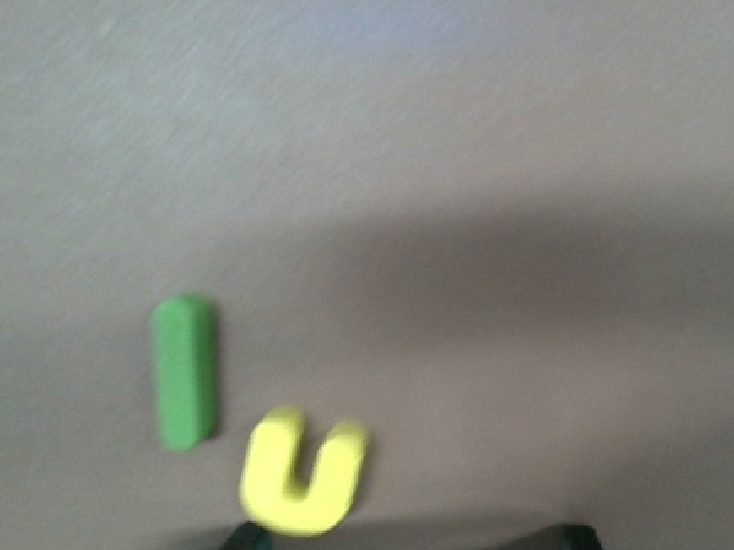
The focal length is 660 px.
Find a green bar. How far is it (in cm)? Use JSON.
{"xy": [184, 323], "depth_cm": 13.3}
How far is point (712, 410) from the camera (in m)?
0.144
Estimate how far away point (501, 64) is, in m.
0.129
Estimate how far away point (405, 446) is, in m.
0.144
